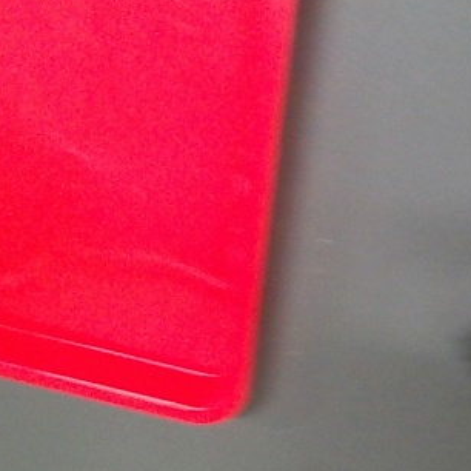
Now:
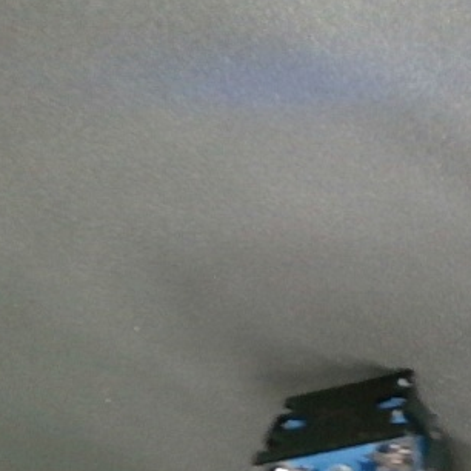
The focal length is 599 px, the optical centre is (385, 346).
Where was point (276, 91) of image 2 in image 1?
[462, 246]
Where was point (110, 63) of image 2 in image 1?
[409, 250]
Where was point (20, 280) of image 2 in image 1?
[383, 323]
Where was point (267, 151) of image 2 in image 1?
[462, 264]
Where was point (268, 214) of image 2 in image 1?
[465, 283]
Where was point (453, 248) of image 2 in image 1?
out of view
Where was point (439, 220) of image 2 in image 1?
out of view
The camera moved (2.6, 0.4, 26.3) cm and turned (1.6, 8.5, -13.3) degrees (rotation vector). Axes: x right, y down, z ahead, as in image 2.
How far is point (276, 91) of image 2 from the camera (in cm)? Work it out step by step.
Match in image 1: (462, 246)
Lens distortion: small
With the camera's turn undone = (462, 246) rotated by (-1.6, -8.5, 13.3) degrees = (392, 274)
Shift in y = 274 − 91 = 183 px
Pixels from centre = 274 − 346 = -72 px
Depth = (focal length × move down − pixels from centre × move ahead) ÷ shift = (599 × 0.4 − (-72) × 26.3) ÷ 183 = (239.6 − (-1893.6)) ÷ 183 = 2133.2 ÷ 183 = 11.7 cm
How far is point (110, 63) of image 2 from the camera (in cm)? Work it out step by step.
Match in image 1: (409, 250)
Lens distortion: small
With the camera's turn undone = (409, 250) rotated by (-1.6, -8.5, 13.3) degrees = (340, 265)
Shift in x = 340 − 110 = 230 px
Pixels from centre = 340 − 385 = -45 px
Depth = (focal length × move right − pixels from centre × move ahead) ÷ shift = (599 × 2.6 − (-45) × 26.3) ÷ 230 = (1557.4 − (-1183.5)) ÷ 230 = 2740.9 ÷ 230 = 11.9 cm
